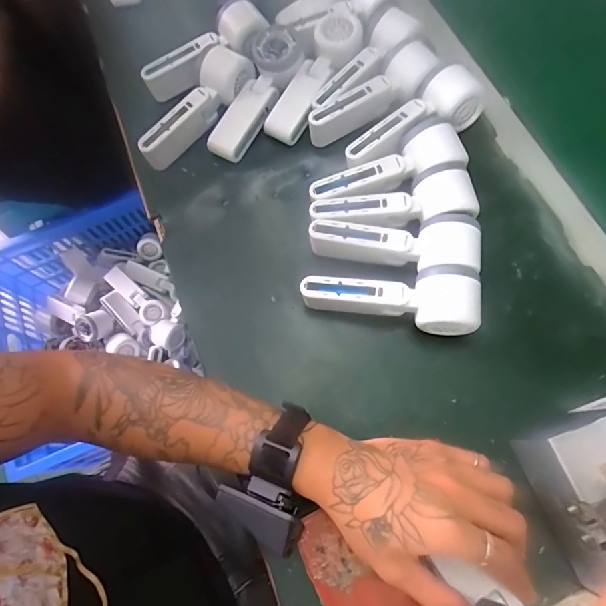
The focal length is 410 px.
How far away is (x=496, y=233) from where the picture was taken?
0.44 meters

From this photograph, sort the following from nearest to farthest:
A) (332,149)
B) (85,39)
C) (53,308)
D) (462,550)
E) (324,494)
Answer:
1. (462,550)
2. (324,494)
3. (85,39)
4. (332,149)
5. (53,308)

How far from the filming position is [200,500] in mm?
504

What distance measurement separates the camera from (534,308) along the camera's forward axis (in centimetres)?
41.3

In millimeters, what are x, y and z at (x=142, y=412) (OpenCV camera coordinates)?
(-127, 87, 328)

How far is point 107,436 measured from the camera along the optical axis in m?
0.34

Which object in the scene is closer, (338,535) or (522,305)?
(338,535)

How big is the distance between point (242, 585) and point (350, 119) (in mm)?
537

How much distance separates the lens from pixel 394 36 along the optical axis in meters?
0.47

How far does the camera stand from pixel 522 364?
1.319 ft

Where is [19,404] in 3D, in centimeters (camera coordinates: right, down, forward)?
(-20.3, 7.3, 29.6)

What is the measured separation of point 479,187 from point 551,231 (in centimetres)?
8.8

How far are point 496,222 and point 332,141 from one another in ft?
0.67

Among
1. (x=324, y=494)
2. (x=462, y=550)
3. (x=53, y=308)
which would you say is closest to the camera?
(x=462, y=550)

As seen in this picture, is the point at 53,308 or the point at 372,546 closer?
the point at 372,546

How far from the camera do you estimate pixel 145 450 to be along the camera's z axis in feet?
1.11

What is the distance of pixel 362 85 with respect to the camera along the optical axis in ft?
1.49

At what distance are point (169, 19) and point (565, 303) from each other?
744 millimetres

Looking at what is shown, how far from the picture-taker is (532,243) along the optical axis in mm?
435

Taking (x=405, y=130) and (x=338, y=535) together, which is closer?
(x=338, y=535)

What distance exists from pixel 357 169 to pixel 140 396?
0.30 metres

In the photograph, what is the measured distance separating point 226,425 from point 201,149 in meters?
0.32

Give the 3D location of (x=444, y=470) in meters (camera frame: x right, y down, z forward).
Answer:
(0.101, 0.120, 0.296)
